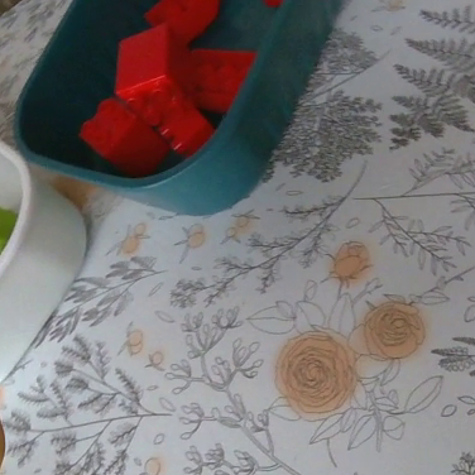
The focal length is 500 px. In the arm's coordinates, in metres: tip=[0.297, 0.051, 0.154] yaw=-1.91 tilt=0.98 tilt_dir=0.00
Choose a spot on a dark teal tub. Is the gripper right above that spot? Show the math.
Dark teal tub: at (250, 147)
Spot straight below the gripper: (392, 450)
Error right in the picture: about -0.042 m
Error up in the picture: about 0.141 m
Picture right, in the arm's axes = (cos(yaw), sin(yaw)) = (cos(-1.91), sin(-1.91)) = (-0.333, -0.943)
Picture up, in the arm's axes = (-sin(yaw), cos(yaw)) = (0.943, -0.333)
Move = error right * picture right + error up * picture up = -0.042 * (-0.333, -0.943) + 0.141 * (0.943, -0.333) = (0.147, -0.007) m
New position = tip + move = (0.297, 0.051) + (0.147, -0.007) = (0.444, 0.044) m
Length of the move = sqrt(0.147^2 + (-0.007)^2) = 0.147 m
Lined up (within 0.02 m)? 0.147 >= 0.02, so no
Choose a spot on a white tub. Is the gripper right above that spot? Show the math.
White tub: at (36, 248)
Spot straight below the gripper: (392, 450)
Error right in the picture: about -0.167 m
Error up in the picture: about 0.106 m
Picture right, in the arm's axes = (cos(yaw), sin(yaw)) = (cos(-1.91), sin(-1.91)) = (-0.333, -0.943)
Picture up, in the arm's axes = (-sin(yaw), cos(yaw)) = (0.943, -0.333)
Move = error right * picture right + error up * picture up = -0.167 * (-0.333, -0.943) + 0.106 * (0.943, -0.333) = (0.156, 0.122) m
New position = tip + move = (0.297, 0.051) + (0.156, 0.122) = (0.453, 0.173) m
Length of the move = sqrt(0.156^2 + 0.122^2) = 0.198 m
Lined up (within 0.02 m)? 0.198 >= 0.02, so no
